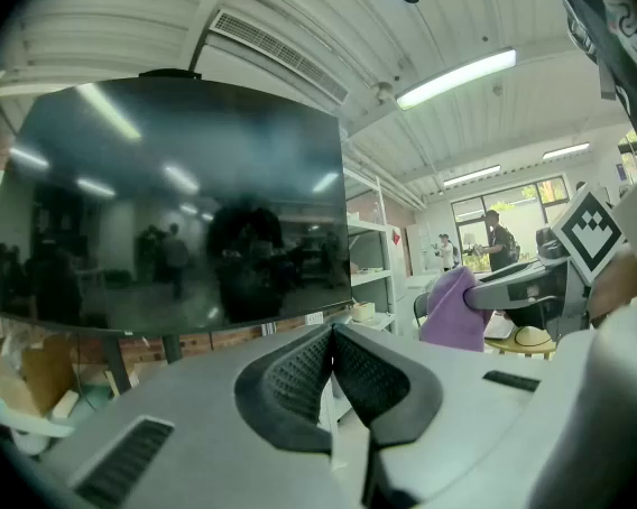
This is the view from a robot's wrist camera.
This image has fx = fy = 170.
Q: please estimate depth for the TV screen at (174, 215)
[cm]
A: Roughly 33.9 cm.
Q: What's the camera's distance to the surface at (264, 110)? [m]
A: Around 0.432 m.
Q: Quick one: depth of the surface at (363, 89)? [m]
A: Its depth is about 1.324 m.
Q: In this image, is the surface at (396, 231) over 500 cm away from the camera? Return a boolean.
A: False
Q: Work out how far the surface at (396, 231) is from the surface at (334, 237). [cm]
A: ~161.7 cm
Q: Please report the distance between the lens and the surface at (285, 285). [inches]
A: About 18.6 in from the camera.
